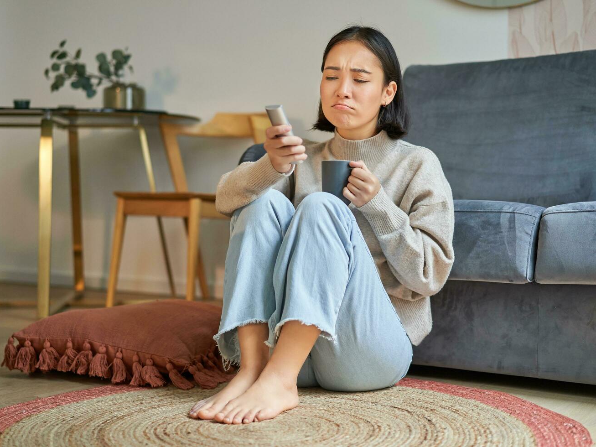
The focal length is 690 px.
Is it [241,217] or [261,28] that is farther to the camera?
[261,28]

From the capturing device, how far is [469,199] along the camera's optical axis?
1.90m

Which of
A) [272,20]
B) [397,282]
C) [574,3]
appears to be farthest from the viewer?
[272,20]

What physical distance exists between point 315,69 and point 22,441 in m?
2.06

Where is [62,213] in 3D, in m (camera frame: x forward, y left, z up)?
(3.52, 1.21, 0.05)

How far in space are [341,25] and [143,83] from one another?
104 centimetres

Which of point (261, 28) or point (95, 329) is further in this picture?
point (261, 28)

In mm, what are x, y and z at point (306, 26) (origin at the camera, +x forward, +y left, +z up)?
(2852, -34, 818)

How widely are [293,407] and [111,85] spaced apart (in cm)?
221

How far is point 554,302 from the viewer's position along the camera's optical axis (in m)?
1.50

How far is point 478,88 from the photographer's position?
81.3 inches

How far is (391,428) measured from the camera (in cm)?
118

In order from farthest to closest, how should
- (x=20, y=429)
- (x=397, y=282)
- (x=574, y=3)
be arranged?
1. (x=574, y=3)
2. (x=397, y=282)
3. (x=20, y=429)

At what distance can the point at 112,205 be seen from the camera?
11.0 feet

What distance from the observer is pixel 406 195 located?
4.71ft

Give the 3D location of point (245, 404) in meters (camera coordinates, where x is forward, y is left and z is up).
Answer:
(1.18, 0.09, -0.31)

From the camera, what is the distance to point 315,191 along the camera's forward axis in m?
1.55

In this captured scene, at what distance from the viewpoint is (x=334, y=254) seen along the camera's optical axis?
1.21 metres

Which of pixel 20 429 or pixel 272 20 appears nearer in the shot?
pixel 20 429

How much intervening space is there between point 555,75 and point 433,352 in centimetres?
91

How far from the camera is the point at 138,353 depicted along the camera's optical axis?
1539mm

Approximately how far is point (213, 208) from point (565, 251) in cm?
150

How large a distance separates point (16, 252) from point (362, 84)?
277 centimetres
